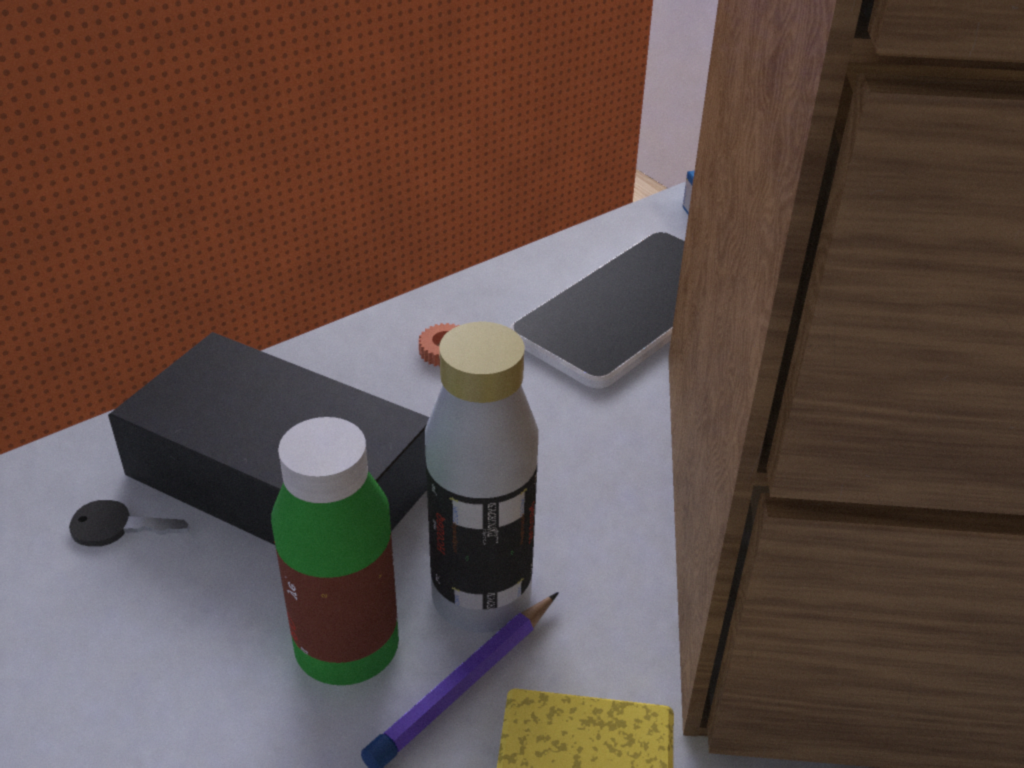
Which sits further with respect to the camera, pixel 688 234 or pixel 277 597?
pixel 688 234

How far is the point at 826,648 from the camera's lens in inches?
14.56

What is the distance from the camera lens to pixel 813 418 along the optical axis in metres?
0.307

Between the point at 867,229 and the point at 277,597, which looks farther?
the point at 277,597

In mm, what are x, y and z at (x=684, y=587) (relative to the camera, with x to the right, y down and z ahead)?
(71, 83, 457)

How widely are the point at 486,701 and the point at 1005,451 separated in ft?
0.731

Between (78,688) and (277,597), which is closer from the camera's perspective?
(78,688)

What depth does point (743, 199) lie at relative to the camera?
14.35 inches

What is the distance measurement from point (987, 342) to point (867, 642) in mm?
125

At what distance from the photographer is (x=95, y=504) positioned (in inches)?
20.10

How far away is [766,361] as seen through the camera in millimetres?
310

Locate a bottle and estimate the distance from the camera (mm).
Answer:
(335, 554), 394 mm

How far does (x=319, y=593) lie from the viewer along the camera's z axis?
16.01 inches

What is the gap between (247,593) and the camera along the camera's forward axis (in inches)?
18.80

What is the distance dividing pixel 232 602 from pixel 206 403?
0.308 feet

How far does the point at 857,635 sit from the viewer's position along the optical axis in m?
0.364

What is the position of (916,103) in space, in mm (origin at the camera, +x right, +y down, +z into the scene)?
(89, -62, 246)

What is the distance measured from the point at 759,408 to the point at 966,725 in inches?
6.25
